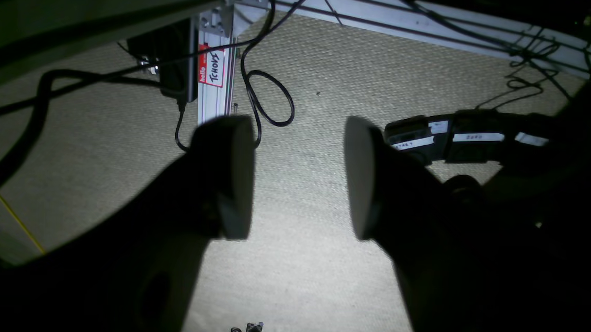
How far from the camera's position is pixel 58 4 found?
0.16 metres

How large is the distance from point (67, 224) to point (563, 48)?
1.40m

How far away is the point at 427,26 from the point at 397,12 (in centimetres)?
6.0

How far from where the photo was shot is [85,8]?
18.5 cm

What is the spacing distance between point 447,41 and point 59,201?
1152mm

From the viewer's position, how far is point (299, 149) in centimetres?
73.0

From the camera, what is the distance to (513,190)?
0.70 meters

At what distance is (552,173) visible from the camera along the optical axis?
64.8cm

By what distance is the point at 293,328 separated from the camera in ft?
4.06

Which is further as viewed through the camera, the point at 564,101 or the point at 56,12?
the point at 564,101

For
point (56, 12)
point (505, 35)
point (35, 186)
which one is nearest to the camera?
point (56, 12)

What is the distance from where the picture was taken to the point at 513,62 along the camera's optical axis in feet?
1.83

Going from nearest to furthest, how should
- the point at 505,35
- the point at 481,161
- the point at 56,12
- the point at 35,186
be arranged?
the point at 56,12 → the point at 505,35 → the point at 481,161 → the point at 35,186

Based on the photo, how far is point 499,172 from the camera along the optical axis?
0.70 metres

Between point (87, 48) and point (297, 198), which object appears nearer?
point (87, 48)

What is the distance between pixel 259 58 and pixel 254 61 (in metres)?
0.01

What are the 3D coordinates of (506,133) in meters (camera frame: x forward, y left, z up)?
(0.596, -0.445, 0.069)

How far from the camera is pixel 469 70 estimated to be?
57.9cm

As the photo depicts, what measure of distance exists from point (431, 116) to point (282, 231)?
1.767ft

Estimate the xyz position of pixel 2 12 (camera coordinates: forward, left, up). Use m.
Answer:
(0.135, 0.141, 0.074)

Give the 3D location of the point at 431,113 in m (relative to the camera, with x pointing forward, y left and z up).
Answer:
(0.641, -0.308, 0.120)

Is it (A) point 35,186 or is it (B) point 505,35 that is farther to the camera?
(A) point 35,186

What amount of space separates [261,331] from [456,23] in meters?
1.33
